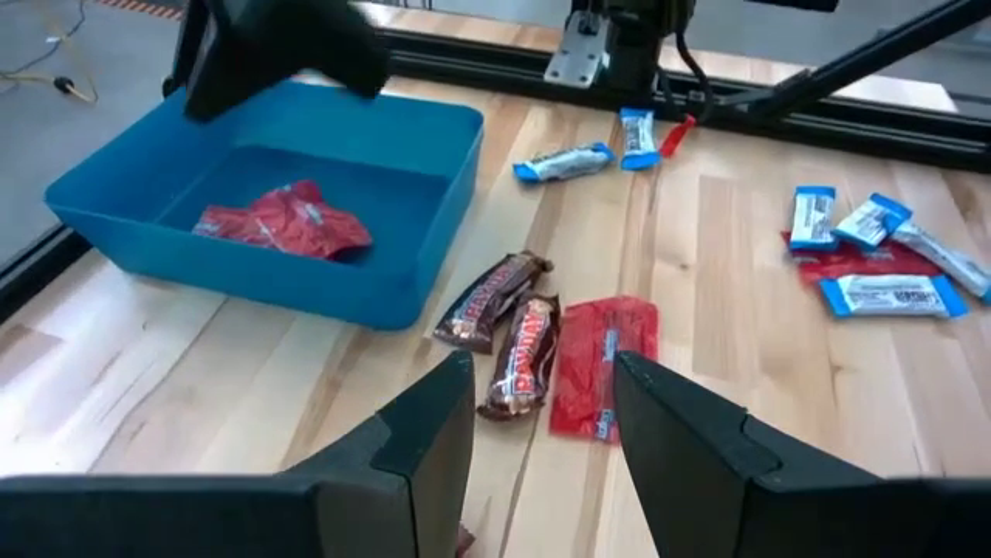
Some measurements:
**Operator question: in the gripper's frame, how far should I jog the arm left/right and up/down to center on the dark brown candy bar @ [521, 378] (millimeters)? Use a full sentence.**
To line the gripper up with the dark brown candy bar @ [521, 378] in its own frame, it should move 1 mm right and 95 mm down.

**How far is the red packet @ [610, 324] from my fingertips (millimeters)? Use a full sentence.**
The gap between the jaw tips and the red packet @ [610, 324] is about 232 mm.

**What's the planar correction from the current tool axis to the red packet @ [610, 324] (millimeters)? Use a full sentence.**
The in-plane displacement from the gripper axis to the red packet @ [610, 324] amounts to 62 mm right and 83 mm down.

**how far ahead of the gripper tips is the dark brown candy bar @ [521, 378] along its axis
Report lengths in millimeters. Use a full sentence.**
Projected onto the approach axis, the distance from the fingertips to the dark brown candy bar @ [521, 378] comes to 157 mm.

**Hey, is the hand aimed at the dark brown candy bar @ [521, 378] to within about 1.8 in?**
nope

